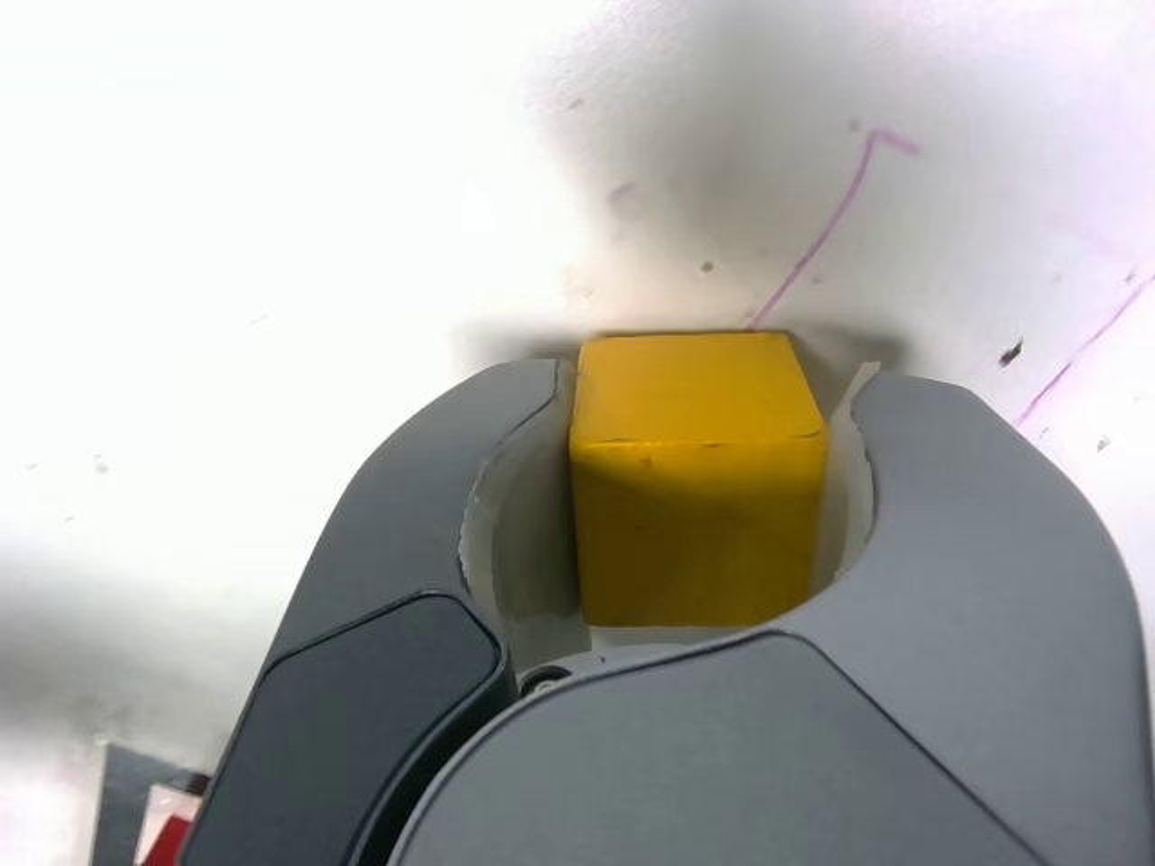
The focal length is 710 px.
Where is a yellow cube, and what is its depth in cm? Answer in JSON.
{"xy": [697, 480], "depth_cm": 10.6}
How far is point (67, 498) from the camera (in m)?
0.190
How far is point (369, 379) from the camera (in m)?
0.162
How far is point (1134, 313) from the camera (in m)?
0.138
